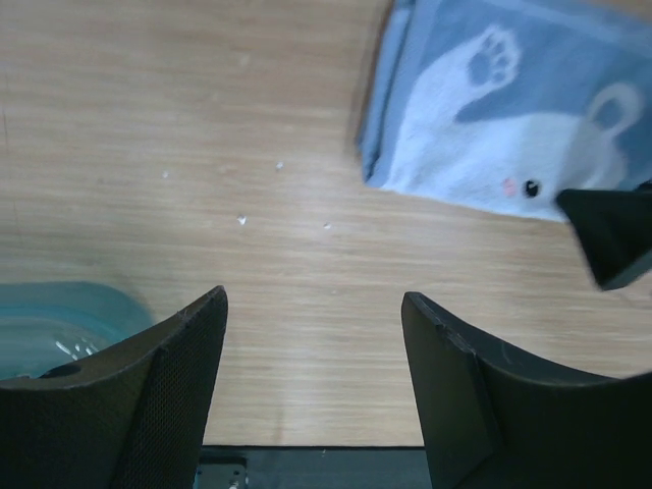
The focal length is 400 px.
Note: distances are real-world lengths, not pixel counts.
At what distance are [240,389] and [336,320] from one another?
123mm

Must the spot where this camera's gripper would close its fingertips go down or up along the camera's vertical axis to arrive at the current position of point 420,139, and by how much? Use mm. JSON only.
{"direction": "up", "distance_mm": 91}

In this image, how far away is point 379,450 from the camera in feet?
1.472

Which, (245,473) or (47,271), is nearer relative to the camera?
(47,271)

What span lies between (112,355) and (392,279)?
27.7 cm

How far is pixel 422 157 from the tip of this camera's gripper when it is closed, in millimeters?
165

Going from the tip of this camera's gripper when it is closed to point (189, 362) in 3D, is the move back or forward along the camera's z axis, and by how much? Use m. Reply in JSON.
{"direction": "back", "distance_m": 0.046}

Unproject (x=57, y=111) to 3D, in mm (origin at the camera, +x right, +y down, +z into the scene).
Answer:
(-178, -89, 261)

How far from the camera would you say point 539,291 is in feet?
1.178

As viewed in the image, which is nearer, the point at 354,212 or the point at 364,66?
the point at 364,66

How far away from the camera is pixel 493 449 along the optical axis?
2.87 inches

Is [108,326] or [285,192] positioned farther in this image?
[108,326]

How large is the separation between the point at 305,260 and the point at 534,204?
18.1 centimetres

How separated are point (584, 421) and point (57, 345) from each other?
408 mm

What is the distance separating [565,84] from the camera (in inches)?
10.43

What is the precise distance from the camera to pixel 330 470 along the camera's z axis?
45.6 centimetres

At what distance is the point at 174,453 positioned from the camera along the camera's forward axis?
9.3 centimetres

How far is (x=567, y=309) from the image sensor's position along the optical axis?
0.371 meters

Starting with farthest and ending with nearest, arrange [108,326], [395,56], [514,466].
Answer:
[108,326], [395,56], [514,466]

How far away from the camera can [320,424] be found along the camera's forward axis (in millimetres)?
423

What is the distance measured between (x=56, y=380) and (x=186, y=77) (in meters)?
0.238

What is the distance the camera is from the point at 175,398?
94 mm

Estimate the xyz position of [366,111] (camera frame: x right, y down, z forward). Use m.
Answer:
(0.027, -0.093, 0.274)

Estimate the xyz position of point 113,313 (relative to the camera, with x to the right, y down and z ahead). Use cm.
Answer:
(-18.0, 5.6, 33.6)

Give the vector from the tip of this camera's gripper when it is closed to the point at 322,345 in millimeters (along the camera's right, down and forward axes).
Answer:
(-1, 74, 222)

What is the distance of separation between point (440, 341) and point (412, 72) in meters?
0.201

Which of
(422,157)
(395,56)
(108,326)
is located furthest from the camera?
(108,326)
